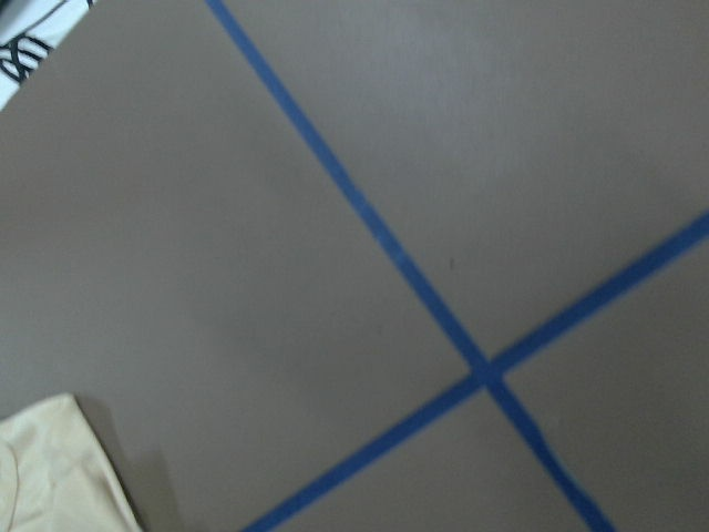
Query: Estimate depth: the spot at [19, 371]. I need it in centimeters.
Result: It's about 38.8 cm away.
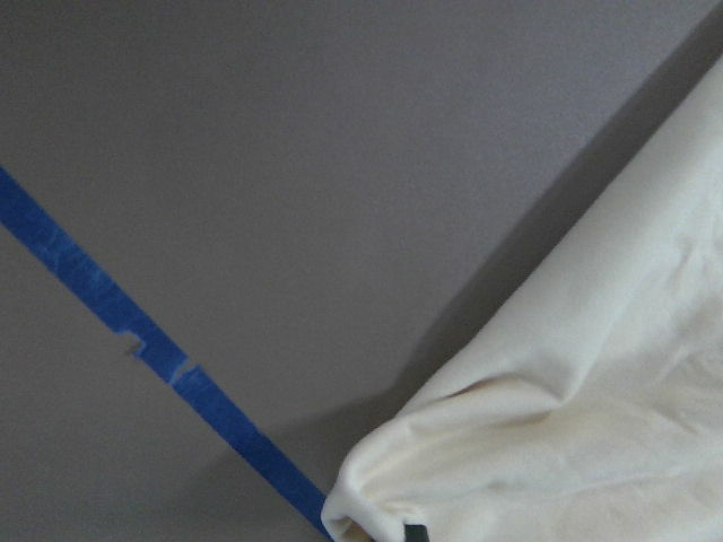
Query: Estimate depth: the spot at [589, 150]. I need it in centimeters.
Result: It's about 17.3 cm away.
